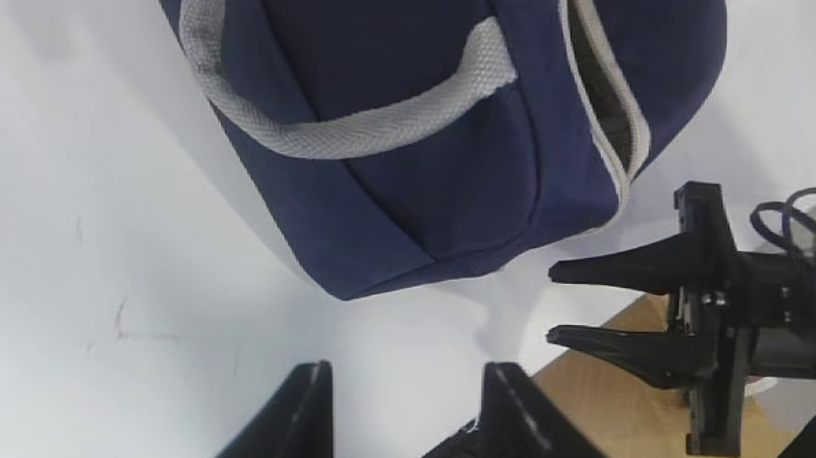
Increasing the gripper's distance from the bag @ (443, 102) requires a lateral move to the left.
The displacement taking the handle @ (391, 126) to the bag @ (443, 102), expressed in the camera's left/right, up/down and forward/back, is 17mm right, 6mm up and 14mm back.
